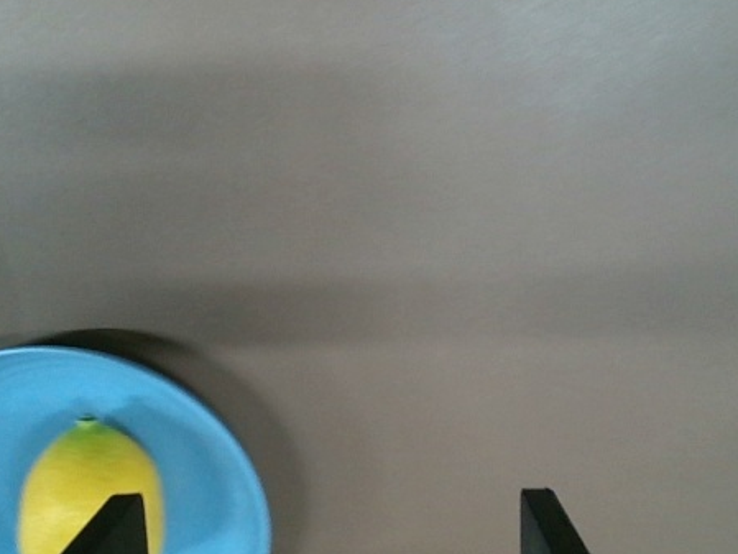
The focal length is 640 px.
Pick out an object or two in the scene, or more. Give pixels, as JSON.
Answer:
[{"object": "lemon", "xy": [89, 495]}]

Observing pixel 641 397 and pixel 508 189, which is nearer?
pixel 508 189

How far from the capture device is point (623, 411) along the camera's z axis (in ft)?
1.08

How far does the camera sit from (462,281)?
1.008ft

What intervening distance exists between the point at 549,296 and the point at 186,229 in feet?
0.58

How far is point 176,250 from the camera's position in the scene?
0.993ft

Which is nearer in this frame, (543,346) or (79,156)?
(79,156)

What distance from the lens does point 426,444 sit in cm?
33.8

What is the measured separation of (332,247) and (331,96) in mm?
69

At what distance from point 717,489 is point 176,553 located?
0.976 feet

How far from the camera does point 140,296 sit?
310 mm

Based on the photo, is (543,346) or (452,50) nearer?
(452,50)

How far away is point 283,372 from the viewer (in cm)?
32.4

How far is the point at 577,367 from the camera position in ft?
1.06

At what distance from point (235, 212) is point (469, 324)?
4.92 inches

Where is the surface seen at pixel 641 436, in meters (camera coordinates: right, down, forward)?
(0.145, 0.085, 0.335)

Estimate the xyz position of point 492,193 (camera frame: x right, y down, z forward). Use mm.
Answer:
(57, -39, 293)

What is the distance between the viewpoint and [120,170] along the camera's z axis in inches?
11.42
